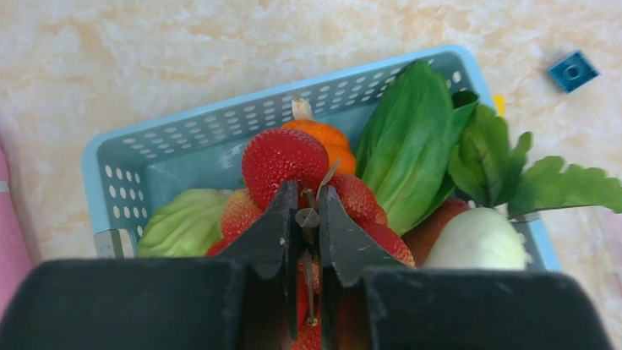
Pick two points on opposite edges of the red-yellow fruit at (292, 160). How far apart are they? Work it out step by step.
True span ≈ 3.9 cm
Endpoints: (243, 176), (325, 150)
Span in the image = √((325 - 243)² + (176 - 150)²) = 86 px
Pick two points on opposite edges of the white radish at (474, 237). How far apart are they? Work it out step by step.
True span ≈ 4.9 cm
Endpoints: (438, 237), (519, 239)
Span in the image = √((519 - 438)² + (239 - 237)²) = 81 px
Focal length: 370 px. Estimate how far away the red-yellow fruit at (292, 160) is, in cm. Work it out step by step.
Distance = focal length × true span / span in the image = 370 × 3.9 / 86 = 16.8 cm
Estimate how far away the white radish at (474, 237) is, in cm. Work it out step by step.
Distance = focal length × true span / span in the image = 370 × 4.9 / 81 = 22.4 cm
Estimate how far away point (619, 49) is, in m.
0.39
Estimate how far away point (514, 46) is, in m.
0.38
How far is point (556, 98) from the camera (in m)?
0.38
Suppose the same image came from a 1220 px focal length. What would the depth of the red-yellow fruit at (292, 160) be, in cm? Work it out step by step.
Distance = focal length × true span / span in the image = 1220 × 3.9 / 86 = 55.3 cm
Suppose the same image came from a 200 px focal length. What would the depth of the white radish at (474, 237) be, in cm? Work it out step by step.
Distance = focal length × true span / span in the image = 200 × 4.9 / 81 = 12.1 cm
